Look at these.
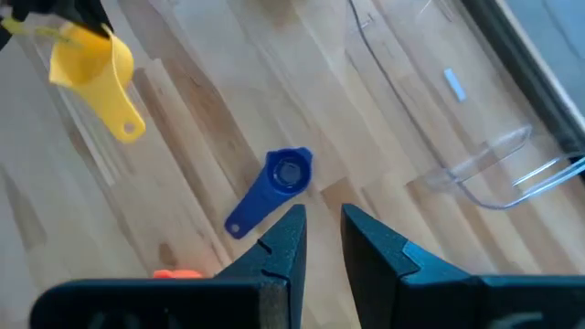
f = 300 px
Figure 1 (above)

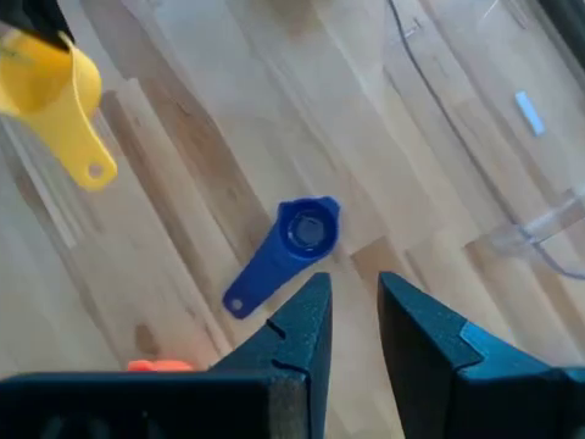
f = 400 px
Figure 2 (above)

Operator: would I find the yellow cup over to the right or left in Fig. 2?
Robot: Left
